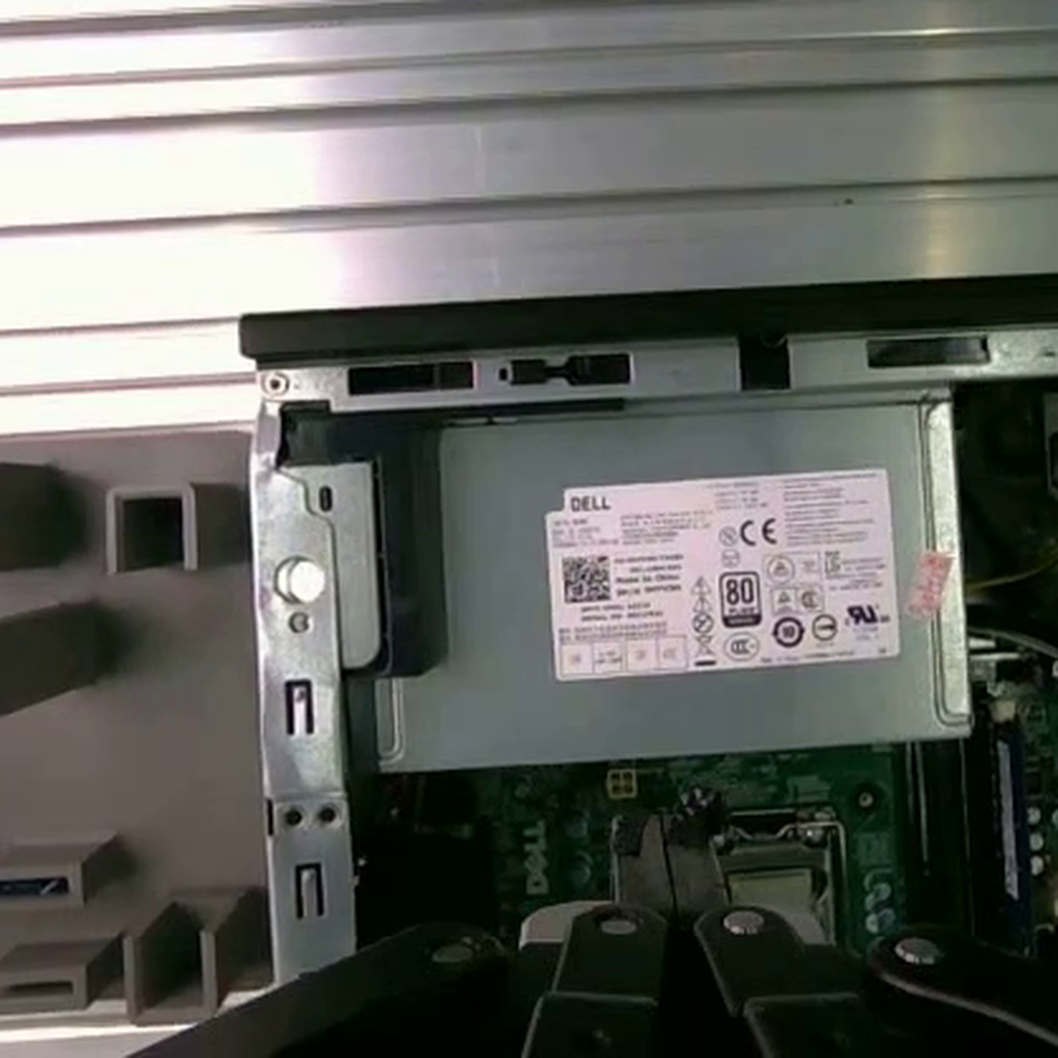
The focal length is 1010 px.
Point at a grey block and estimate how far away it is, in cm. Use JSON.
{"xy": [64, 975], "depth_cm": 34.5}
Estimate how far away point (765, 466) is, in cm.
22.5
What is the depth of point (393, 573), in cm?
21.2
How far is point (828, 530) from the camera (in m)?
0.225
